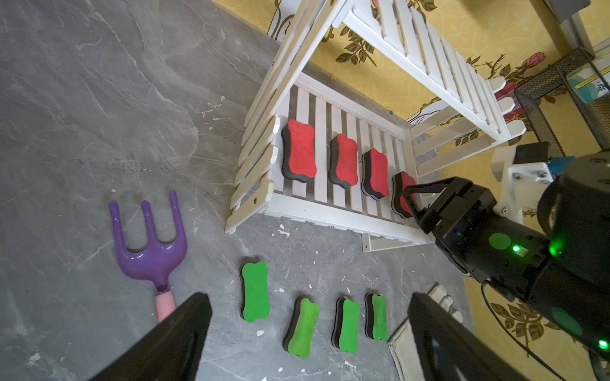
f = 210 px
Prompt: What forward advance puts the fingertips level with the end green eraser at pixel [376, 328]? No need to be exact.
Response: ~0.17 metres

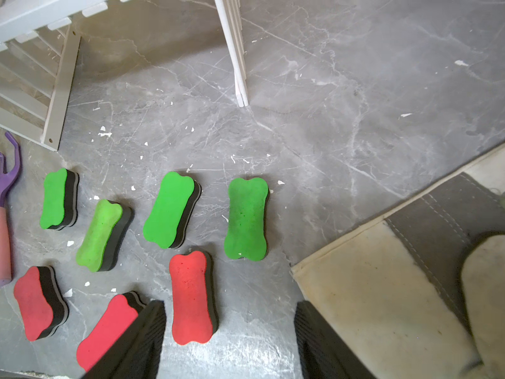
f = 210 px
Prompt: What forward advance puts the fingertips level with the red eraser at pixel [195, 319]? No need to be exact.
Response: ~0.06 metres

